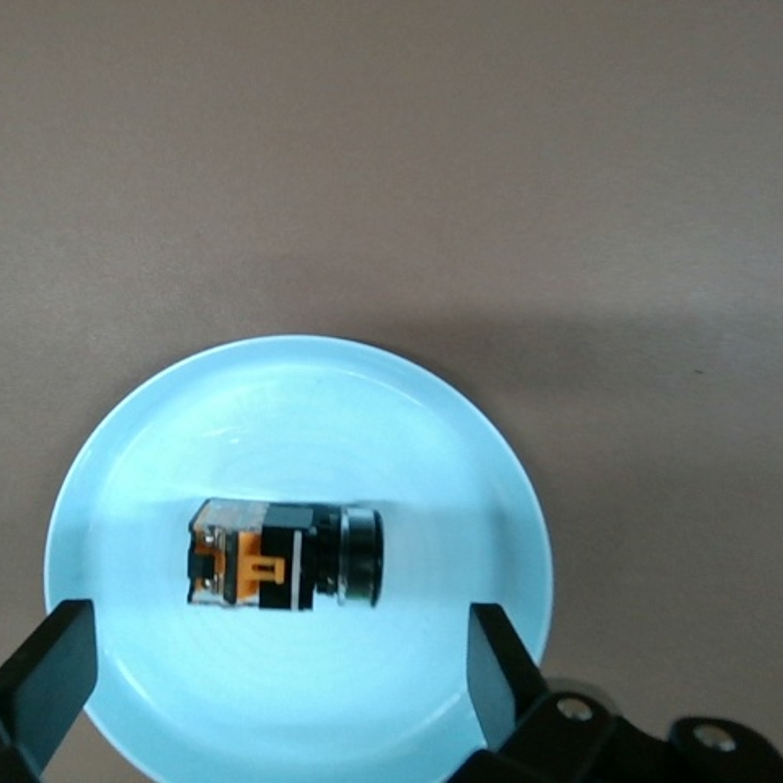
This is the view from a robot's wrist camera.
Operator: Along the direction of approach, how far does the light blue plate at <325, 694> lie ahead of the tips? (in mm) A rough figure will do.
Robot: Roughly 80 millimeters ahead of the tips.
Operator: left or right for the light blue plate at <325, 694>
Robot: The answer is right.
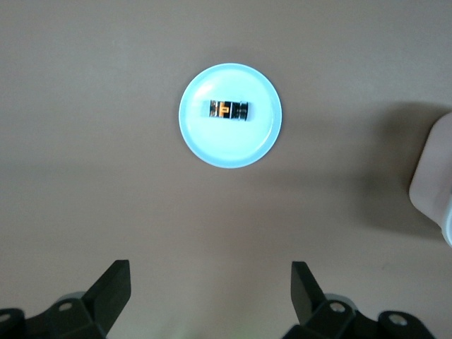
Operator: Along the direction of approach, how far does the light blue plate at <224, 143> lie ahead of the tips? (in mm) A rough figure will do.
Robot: Roughly 365 millimeters ahead of the tips.
